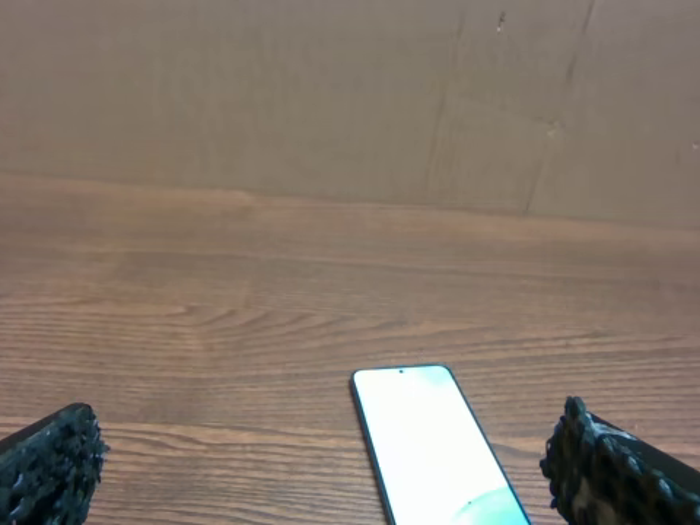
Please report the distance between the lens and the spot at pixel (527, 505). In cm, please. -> 27.3 centimeters
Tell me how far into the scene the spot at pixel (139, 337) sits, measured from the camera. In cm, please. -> 35.1 centimeters
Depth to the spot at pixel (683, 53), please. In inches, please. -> 22.5 inches
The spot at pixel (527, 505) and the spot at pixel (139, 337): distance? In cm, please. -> 28.4 centimeters
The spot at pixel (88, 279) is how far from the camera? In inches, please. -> 16.0 inches
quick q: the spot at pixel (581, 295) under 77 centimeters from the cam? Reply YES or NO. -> YES
